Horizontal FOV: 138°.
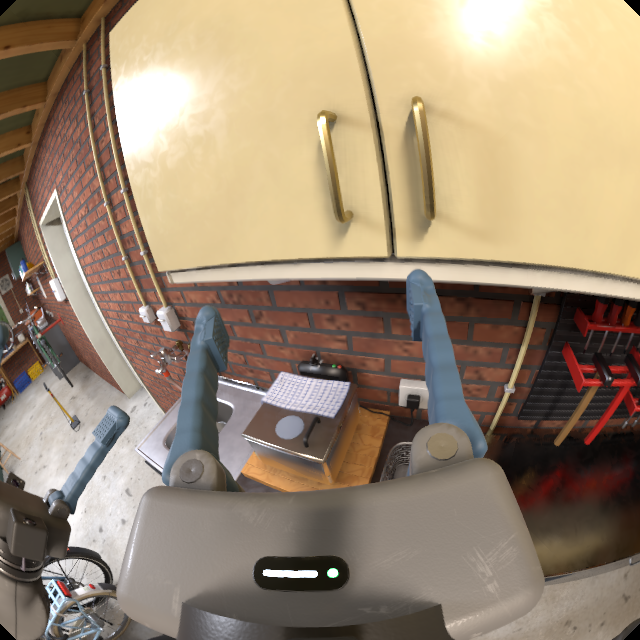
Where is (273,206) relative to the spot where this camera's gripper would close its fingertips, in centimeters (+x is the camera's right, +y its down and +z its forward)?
(-4.7, -11.7, 9.7)

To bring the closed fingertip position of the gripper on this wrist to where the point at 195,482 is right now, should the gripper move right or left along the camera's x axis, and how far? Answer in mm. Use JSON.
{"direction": "left", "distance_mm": 33}

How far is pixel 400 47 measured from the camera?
0.14 m

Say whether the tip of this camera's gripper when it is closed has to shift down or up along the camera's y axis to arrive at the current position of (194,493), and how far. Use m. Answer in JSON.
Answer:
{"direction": "down", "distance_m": 0.054}

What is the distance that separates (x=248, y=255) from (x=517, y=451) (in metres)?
0.83

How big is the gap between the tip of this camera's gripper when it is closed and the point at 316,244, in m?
0.13

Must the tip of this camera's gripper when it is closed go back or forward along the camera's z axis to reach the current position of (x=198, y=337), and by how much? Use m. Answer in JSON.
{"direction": "back", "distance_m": 0.032}

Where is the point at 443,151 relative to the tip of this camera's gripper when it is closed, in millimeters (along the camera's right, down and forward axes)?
(111, -137, 4)

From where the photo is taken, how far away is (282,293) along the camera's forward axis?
686 millimetres

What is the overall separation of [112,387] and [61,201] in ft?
8.24

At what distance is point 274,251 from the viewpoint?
1.005 feet

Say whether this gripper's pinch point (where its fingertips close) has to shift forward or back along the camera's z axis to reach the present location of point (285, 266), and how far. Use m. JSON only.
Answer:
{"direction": "forward", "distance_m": 0.151}

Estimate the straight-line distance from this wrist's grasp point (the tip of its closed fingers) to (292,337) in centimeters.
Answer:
59.2

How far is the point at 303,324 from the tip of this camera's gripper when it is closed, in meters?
0.54

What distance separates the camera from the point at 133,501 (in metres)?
1.33

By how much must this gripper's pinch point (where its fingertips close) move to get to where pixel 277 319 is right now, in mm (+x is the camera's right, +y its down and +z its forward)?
(-115, 7, 568)

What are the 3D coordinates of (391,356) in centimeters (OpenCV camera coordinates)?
(18.4, 9.4, 66.3)

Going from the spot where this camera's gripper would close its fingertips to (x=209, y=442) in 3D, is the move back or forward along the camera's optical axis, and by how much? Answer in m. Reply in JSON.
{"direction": "back", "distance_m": 0.084}

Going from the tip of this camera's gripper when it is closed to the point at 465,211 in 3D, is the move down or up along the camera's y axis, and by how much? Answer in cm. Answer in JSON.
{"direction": "up", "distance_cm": 8.9}

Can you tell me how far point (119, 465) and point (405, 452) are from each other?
2.39 meters
